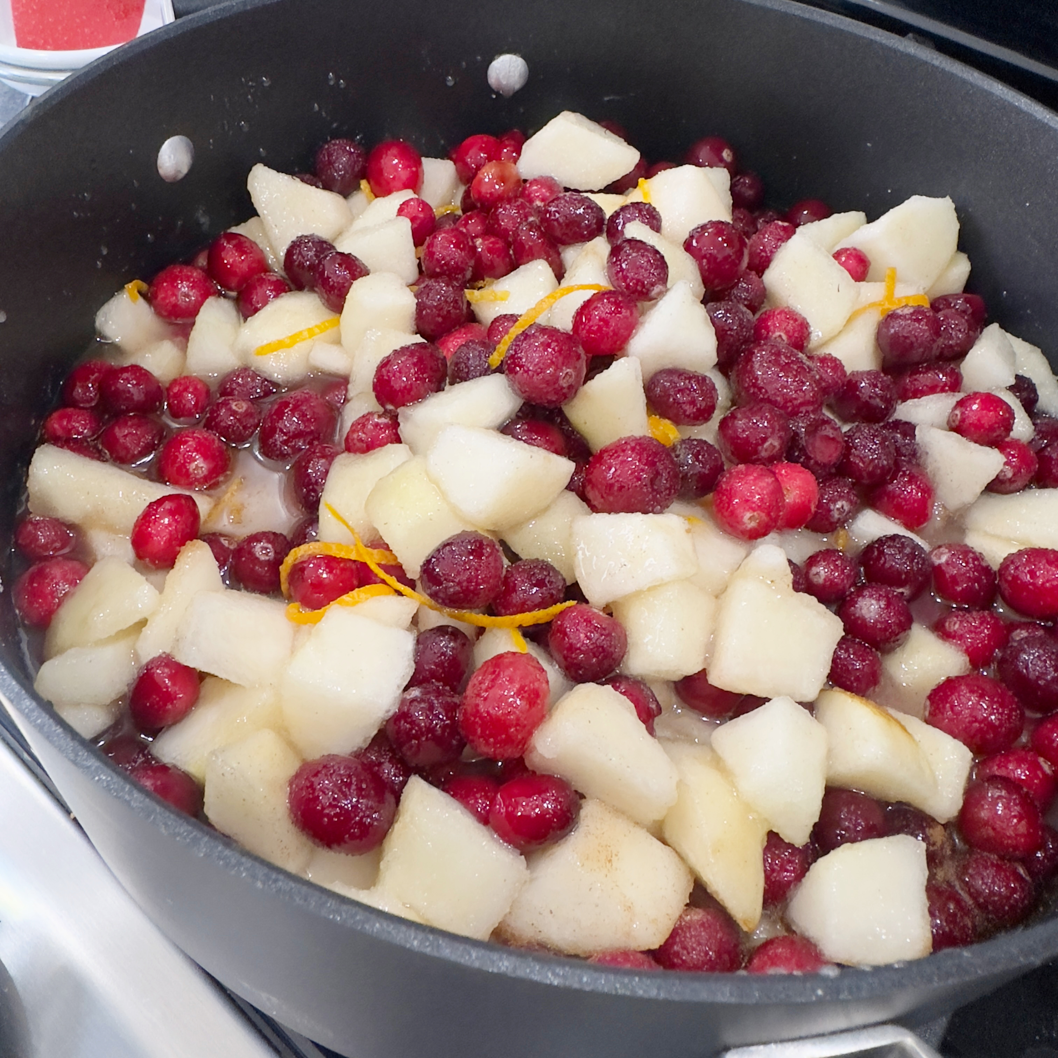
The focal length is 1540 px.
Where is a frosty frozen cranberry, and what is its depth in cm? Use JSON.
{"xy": [503, 705], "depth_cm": 23.4}
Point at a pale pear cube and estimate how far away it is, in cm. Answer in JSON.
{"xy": [717, 833], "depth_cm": 23.1}
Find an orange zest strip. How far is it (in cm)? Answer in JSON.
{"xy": [442, 609], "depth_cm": 25.3}
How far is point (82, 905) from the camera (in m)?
0.245
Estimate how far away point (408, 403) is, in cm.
28.2
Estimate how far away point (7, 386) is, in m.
0.277
